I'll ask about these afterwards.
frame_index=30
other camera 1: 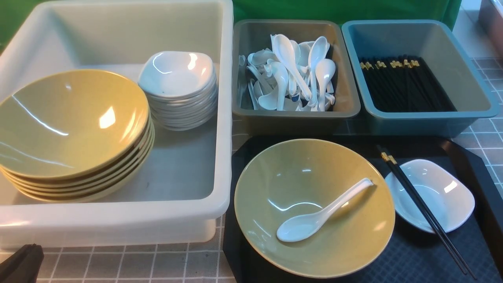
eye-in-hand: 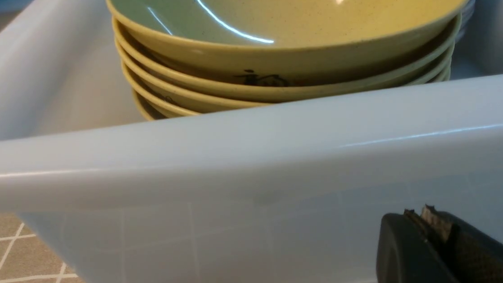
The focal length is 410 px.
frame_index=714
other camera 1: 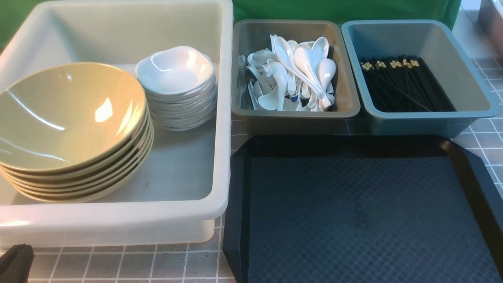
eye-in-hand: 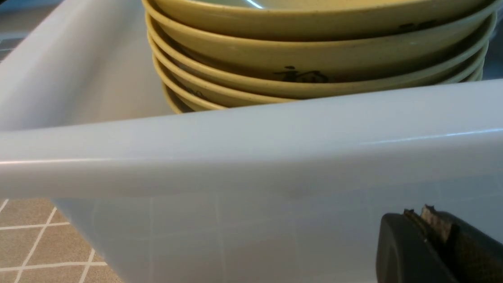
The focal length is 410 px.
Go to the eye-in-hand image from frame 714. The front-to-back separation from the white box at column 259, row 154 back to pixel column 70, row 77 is 9.4cm.
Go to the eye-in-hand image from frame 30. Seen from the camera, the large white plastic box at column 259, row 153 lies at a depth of 12.7cm.
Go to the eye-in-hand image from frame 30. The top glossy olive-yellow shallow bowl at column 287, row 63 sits 18.4cm from the camera.
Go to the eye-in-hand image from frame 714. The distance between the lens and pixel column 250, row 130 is 13.6cm.
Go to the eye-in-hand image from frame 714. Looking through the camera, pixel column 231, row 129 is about 13.8cm away.
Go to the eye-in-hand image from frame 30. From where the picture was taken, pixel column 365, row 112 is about 13.4cm away.
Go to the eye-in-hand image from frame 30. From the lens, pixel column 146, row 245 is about 19.5cm away.
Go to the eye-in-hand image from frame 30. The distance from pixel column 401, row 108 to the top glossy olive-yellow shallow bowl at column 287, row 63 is 6.5cm.
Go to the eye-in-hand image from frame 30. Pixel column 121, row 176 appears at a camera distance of 12.9cm.
